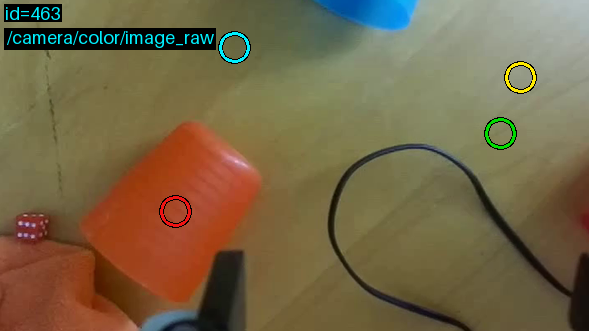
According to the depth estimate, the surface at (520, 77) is thirty-seven centimetres from the camera.
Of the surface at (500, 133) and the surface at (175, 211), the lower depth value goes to the surface at (175, 211).
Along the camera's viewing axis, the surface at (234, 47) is thirty-seven centimetres out.
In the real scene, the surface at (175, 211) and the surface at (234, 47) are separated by eleven centimetres, point to point.
